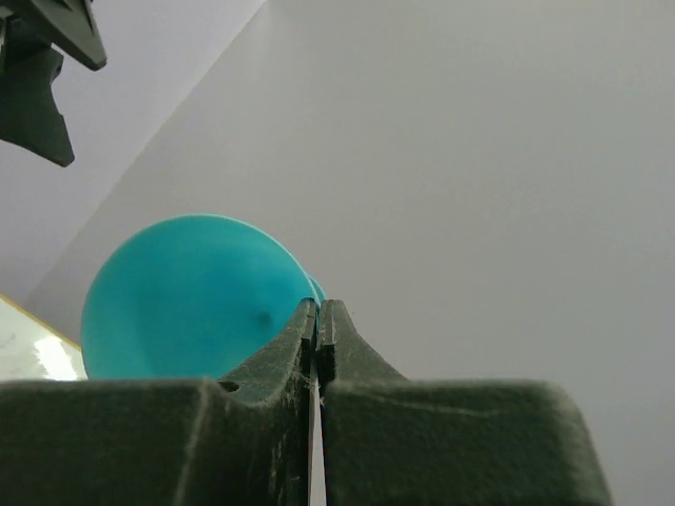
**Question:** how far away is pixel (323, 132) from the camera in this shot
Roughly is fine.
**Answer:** I'd say 30 in.

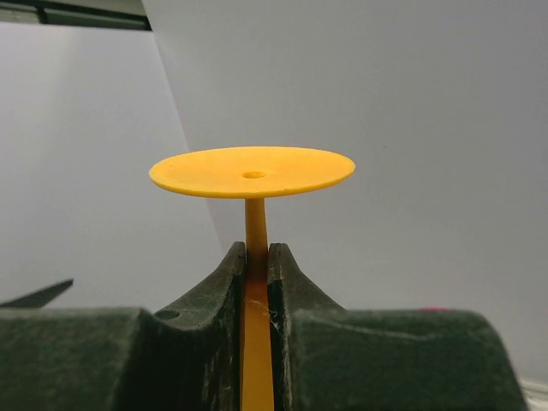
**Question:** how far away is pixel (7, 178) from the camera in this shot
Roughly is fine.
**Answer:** I'd say 25 in.

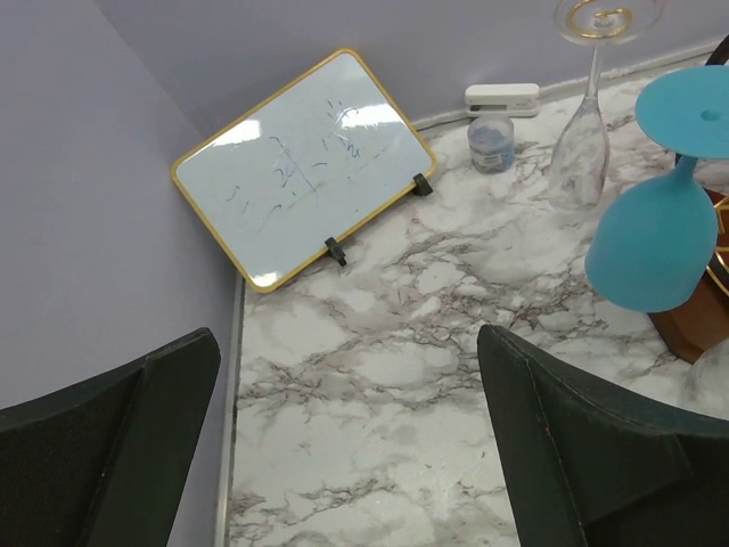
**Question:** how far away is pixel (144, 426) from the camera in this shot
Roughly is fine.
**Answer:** I'd say 4 in.

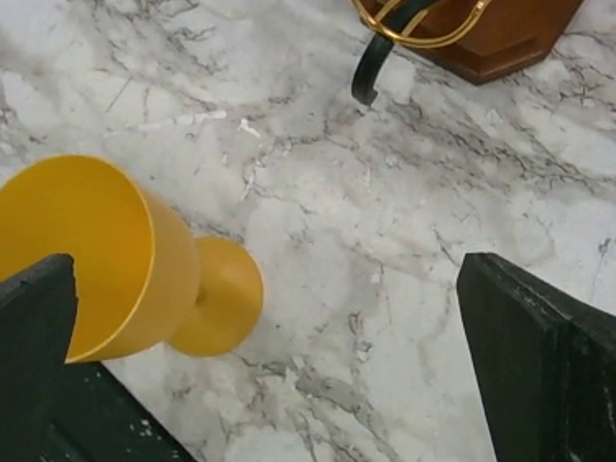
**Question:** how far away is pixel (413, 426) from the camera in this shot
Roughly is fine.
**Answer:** I'd say 15 in.

